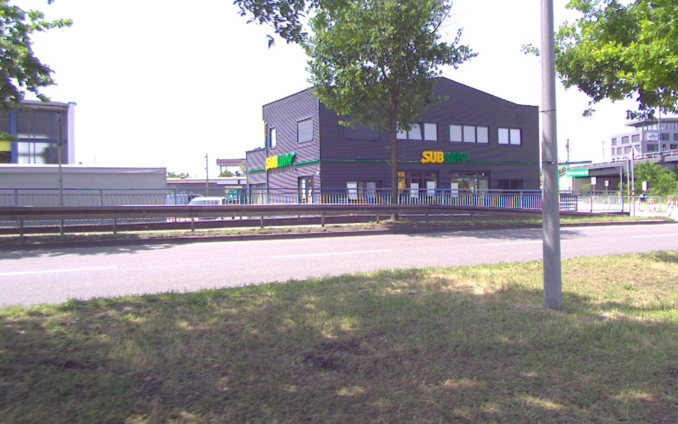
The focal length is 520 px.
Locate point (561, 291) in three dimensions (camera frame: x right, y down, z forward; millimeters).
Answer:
(2874, 982, 6810)

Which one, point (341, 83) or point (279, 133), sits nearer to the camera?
point (341, 83)

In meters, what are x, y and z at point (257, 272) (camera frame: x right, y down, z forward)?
(-1.30, 0.92, 8.48)

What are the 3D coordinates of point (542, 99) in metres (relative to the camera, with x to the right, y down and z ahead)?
(2.36, -1.25, 5.99)

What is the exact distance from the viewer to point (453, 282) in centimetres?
688

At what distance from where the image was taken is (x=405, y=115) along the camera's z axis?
17.9 metres

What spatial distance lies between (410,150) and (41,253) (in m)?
23.9

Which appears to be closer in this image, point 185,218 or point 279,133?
point 185,218

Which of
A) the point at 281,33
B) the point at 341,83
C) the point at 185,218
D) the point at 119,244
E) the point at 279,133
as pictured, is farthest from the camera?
the point at 279,133

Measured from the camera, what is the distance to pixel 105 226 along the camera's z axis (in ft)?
42.2

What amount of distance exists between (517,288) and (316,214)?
12773 mm

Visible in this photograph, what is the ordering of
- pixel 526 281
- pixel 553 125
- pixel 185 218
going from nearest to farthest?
pixel 553 125, pixel 526 281, pixel 185 218

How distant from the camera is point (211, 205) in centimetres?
1419

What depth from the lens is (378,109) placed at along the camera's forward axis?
56.6 feet

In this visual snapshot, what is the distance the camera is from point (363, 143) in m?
29.6

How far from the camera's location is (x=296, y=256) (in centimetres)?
1018

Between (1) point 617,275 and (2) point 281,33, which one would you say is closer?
(2) point 281,33

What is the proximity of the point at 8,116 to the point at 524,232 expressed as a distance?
75.5 feet

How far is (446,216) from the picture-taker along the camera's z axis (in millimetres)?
18157

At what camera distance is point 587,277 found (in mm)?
7951

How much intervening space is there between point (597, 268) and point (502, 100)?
28.9 meters

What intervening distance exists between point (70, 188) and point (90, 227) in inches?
110

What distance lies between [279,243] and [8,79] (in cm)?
709
